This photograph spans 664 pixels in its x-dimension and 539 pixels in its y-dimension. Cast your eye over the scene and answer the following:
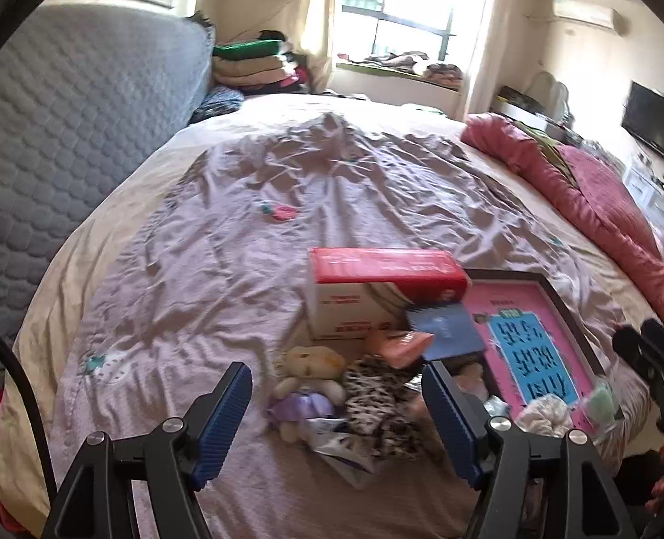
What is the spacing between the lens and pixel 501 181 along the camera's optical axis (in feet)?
2.763

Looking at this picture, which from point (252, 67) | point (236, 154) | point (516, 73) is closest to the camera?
point (236, 154)

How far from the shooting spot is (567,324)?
1.164 ft

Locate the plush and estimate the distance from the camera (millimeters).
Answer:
(308, 365), 254 millimeters

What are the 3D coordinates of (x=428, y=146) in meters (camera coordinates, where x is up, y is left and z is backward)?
(0.399, -0.304, -0.836)

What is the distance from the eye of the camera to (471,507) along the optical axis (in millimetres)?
180

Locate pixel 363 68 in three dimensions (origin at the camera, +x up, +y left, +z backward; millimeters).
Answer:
(2020, -295, -2395)

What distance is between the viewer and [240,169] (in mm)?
597

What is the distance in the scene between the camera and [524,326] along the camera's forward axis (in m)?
0.358

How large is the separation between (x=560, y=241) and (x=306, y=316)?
2.147ft

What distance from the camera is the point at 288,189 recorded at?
0.565 m

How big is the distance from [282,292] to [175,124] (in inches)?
38.82

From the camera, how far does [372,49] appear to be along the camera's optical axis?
2727 millimetres

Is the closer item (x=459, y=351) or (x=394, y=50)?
(x=459, y=351)

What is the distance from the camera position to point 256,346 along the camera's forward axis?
0.965ft

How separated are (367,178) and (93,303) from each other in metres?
0.566

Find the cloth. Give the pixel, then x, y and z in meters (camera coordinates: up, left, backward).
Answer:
[380, 407], at (-0.108, -0.038, -0.207)

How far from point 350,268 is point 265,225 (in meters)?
0.227
